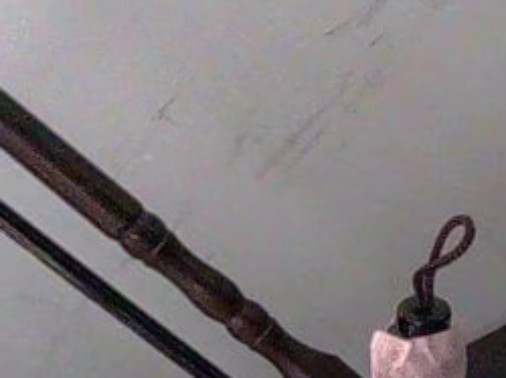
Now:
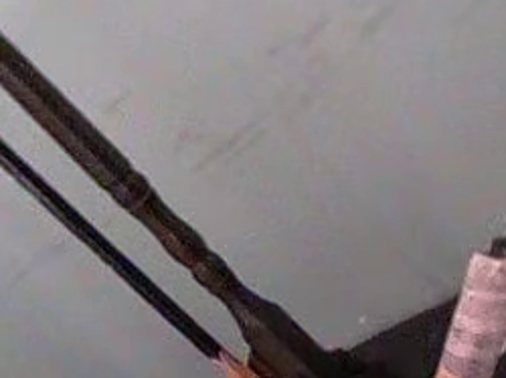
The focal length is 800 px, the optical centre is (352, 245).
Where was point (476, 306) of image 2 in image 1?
moved
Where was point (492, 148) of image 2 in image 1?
out of view
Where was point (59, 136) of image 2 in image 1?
[51, 181]
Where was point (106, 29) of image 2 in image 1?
[144, 26]
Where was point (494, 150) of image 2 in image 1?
out of view
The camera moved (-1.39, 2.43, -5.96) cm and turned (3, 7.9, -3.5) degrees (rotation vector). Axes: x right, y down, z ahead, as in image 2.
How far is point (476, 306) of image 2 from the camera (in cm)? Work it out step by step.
In image 1: it moved, so can't triangulate
Depth by eye ≈ 19.1 cm
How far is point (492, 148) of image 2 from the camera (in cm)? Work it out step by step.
In image 1: out of view, so can't triangulate
Depth by eye ≈ 44.3 cm
